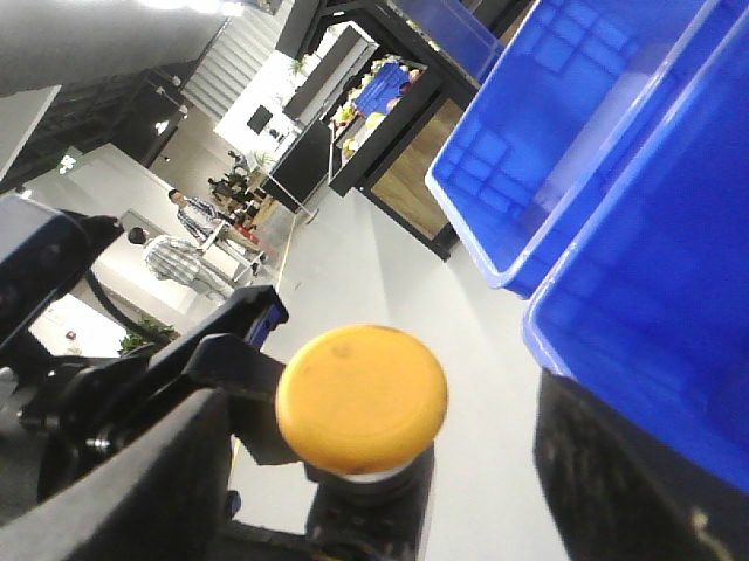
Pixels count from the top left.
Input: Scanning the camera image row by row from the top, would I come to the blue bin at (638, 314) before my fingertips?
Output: yes
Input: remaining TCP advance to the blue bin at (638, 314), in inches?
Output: 10.8 in
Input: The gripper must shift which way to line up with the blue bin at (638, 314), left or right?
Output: right
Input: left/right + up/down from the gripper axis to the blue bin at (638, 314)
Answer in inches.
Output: right 7.2 in, down 4.1 in
